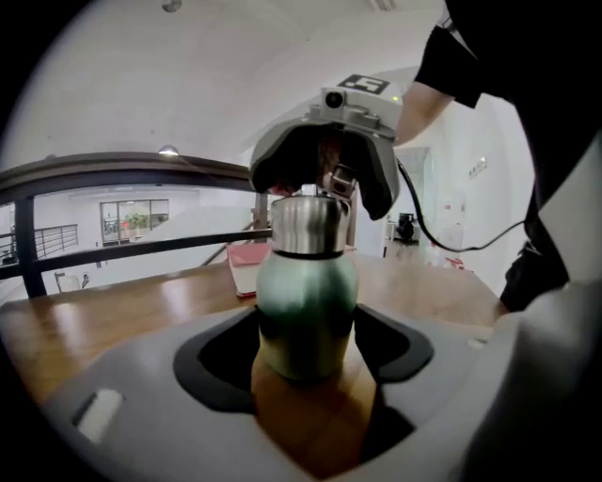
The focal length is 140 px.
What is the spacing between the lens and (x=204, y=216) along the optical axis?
1551 millimetres

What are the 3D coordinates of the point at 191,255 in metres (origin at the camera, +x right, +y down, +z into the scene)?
(-1.343, 0.189, 1.438)

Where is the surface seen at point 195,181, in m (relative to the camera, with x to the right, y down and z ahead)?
(-0.297, -0.161, 0.317)

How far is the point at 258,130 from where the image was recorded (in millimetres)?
1715

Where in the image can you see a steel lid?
(309, 227)

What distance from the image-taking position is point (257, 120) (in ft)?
5.530

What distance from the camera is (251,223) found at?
2.148m

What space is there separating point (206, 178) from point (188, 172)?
0.172 feet

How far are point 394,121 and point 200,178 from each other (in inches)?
17.34

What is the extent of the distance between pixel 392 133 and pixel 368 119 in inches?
1.20

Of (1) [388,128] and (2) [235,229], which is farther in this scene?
(2) [235,229]

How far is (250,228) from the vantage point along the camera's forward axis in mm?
2152

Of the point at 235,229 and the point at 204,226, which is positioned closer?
the point at 204,226

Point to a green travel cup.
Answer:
(306, 293)

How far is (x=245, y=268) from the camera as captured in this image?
0.192m

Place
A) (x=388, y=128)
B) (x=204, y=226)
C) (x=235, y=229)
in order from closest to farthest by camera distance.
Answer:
1. (x=388, y=128)
2. (x=204, y=226)
3. (x=235, y=229)

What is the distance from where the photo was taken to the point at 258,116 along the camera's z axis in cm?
167.0

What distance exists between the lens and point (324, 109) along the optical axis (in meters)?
0.120

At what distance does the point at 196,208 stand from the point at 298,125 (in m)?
1.880
